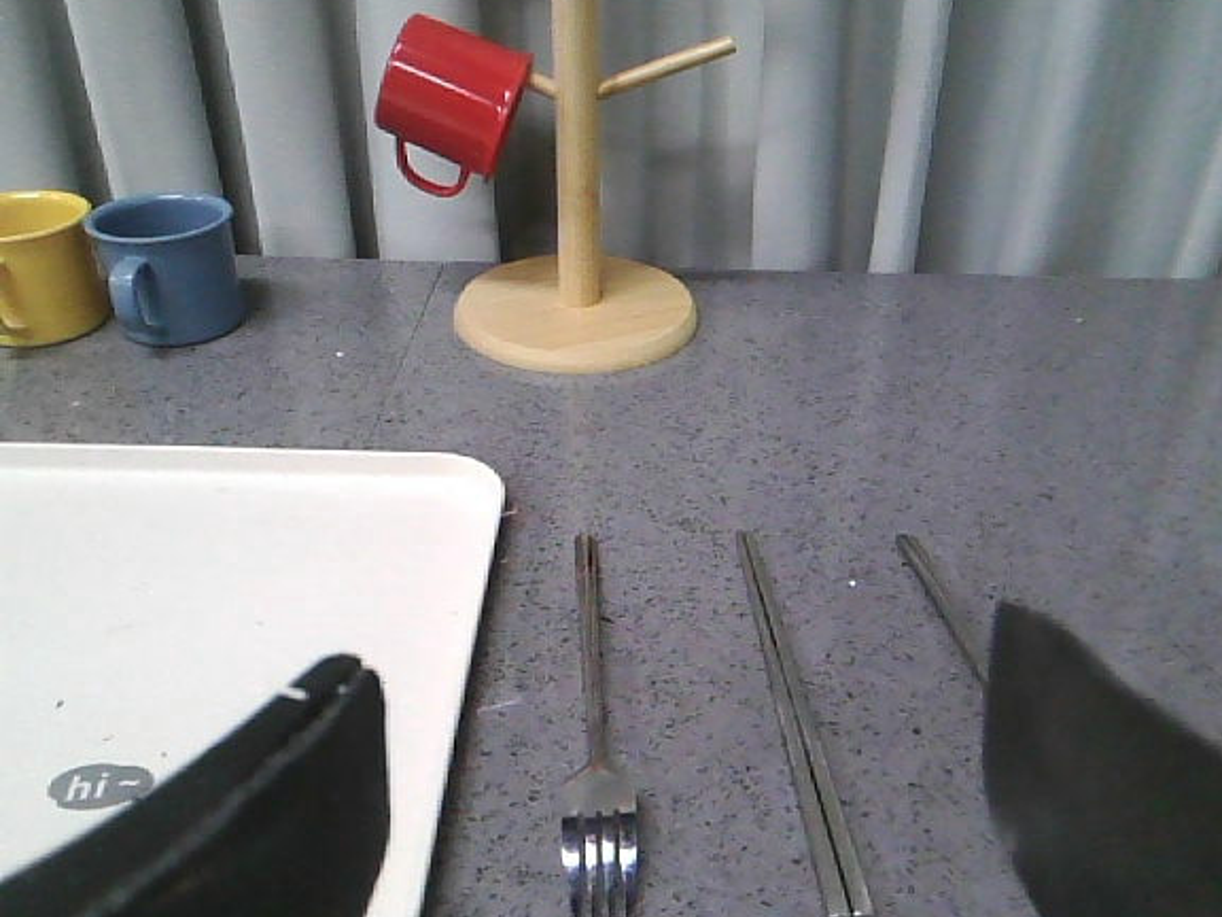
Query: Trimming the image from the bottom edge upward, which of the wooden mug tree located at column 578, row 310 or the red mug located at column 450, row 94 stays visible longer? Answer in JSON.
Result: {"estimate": "the red mug"}
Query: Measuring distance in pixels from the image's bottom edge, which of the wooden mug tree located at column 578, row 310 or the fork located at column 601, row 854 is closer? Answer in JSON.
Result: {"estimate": "the fork"}
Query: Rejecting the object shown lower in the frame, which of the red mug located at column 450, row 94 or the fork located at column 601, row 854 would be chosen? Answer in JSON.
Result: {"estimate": "the red mug"}
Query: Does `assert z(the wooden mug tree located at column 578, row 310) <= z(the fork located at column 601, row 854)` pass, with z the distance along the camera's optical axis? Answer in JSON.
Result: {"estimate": "no"}
